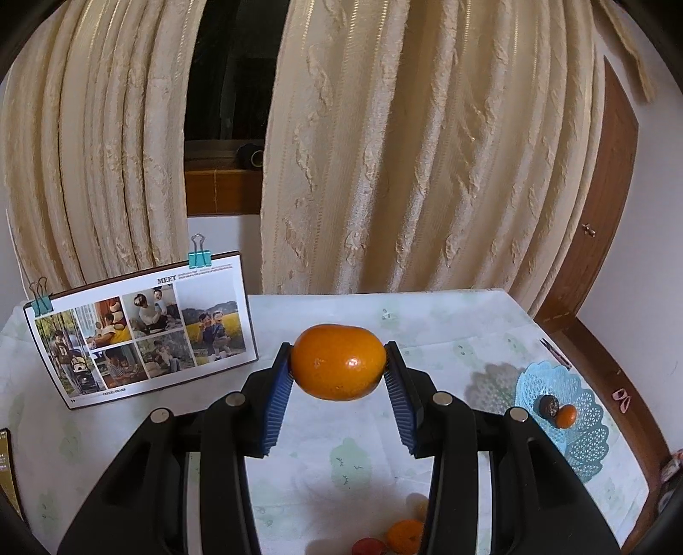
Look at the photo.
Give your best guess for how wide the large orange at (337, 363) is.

38 millimetres

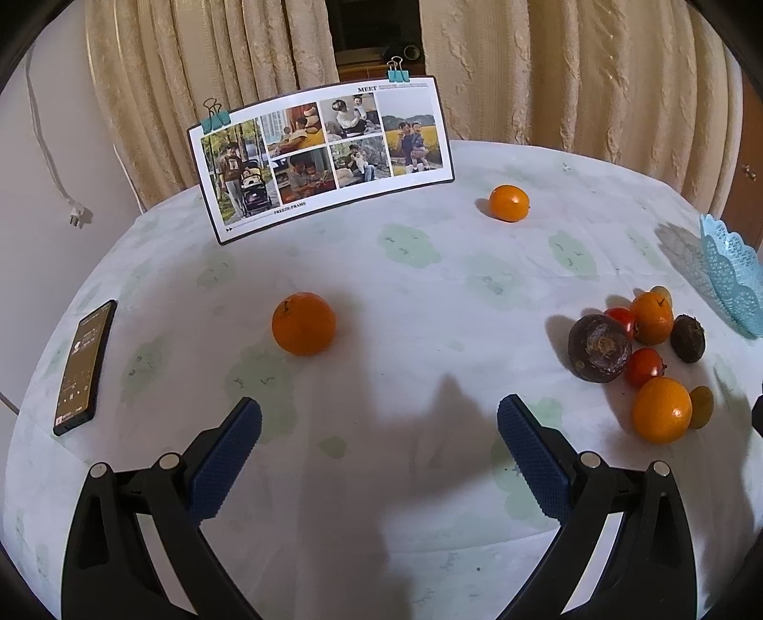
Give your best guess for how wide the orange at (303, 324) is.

38 millimetres

